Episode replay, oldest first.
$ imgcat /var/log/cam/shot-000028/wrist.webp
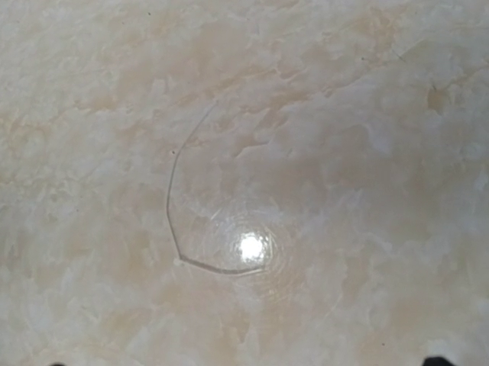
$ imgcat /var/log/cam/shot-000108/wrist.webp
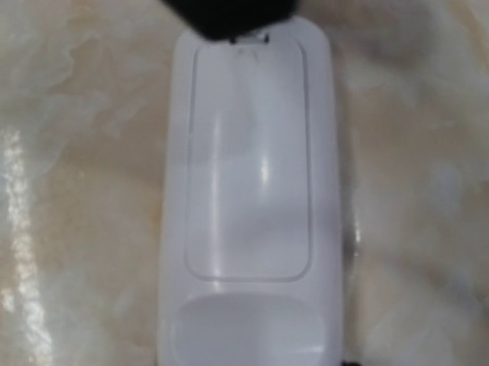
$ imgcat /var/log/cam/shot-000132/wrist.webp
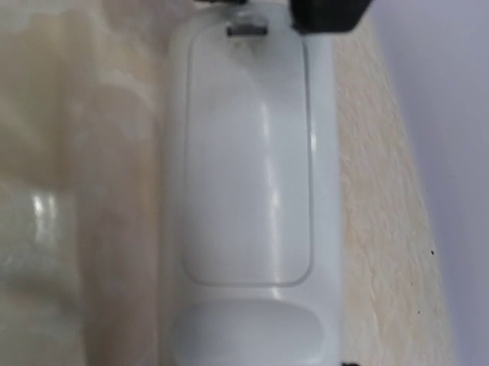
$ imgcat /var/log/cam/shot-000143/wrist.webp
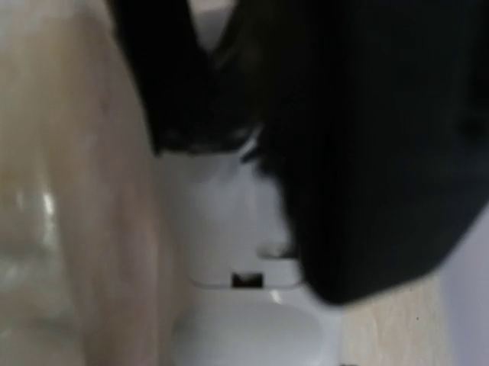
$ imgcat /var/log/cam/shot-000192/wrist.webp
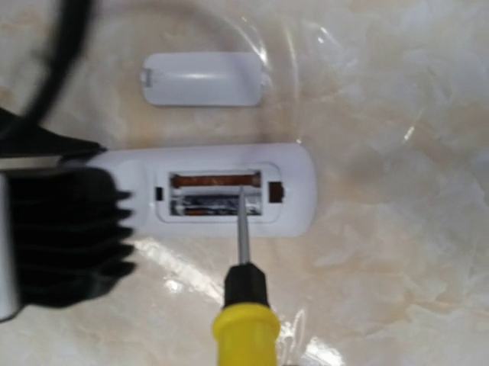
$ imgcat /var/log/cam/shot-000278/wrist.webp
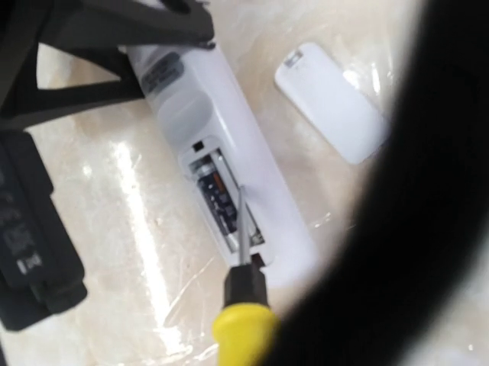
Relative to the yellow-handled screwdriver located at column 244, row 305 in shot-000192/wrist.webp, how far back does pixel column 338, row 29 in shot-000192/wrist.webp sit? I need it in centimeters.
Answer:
8.5
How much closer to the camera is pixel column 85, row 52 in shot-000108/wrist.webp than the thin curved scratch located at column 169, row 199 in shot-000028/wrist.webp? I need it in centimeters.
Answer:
16.6
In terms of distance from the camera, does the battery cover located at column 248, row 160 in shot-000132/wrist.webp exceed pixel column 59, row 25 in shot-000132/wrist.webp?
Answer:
No.
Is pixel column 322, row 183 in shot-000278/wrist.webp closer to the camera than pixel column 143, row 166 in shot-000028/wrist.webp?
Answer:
Yes.
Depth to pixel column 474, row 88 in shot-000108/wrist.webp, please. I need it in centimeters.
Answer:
12.2
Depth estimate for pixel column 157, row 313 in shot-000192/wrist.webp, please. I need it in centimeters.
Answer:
21.5
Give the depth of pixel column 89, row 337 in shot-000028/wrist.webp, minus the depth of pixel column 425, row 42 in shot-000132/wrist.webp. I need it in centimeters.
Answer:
-16.9
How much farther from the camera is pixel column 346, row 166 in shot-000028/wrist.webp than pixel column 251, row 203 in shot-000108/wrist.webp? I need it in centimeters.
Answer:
17.2
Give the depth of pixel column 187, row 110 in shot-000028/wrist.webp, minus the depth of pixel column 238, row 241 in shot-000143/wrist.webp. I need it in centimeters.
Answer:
22.3
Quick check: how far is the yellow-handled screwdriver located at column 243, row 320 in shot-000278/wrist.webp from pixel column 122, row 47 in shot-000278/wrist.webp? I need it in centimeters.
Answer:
15.8
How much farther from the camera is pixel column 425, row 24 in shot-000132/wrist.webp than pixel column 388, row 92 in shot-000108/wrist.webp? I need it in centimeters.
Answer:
32.2
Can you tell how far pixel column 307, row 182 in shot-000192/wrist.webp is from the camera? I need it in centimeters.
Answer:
18.2
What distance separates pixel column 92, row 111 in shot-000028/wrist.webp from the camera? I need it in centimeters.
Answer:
33.6
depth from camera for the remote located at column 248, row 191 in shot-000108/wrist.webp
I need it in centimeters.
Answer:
8.7
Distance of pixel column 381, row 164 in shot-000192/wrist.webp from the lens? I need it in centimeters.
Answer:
18.7
